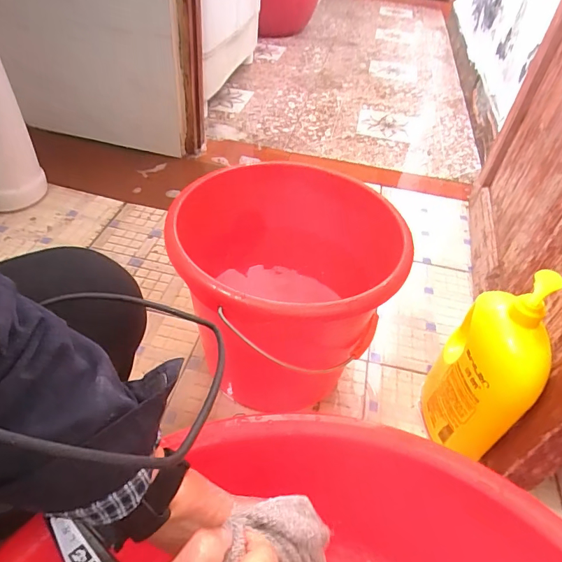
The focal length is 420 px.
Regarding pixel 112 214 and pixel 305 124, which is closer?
pixel 112 214

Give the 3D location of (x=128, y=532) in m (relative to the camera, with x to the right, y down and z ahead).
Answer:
(-0.112, 0.185, 0.303)

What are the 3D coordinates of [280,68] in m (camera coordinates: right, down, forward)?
(-0.002, -1.010, 2.008)

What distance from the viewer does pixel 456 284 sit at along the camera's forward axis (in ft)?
2.947

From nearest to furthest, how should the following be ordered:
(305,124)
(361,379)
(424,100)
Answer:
(361,379) < (305,124) < (424,100)

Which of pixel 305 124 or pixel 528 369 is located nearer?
pixel 528 369

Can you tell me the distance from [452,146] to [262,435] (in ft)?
4.397

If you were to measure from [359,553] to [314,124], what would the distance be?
1292 millimetres

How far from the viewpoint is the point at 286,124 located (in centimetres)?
145.9

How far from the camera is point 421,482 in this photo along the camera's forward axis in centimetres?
42.1

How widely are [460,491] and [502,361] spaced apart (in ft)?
0.539

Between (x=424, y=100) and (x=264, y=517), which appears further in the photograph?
(x=424, y=100)

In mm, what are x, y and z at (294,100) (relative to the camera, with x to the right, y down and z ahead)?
(52, -700, 1637)

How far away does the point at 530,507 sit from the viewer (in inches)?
15.03

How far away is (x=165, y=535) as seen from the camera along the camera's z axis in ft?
1.022

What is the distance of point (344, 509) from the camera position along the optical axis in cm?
46.0

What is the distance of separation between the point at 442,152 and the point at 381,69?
108.5 centimetres

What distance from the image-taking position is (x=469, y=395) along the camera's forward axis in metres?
0.529

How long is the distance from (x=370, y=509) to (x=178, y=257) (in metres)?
0.346

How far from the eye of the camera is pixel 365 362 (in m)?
0.720

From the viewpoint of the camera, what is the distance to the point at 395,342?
0.762m

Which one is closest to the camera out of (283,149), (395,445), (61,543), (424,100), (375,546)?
(61,543)

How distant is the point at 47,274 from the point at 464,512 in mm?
466
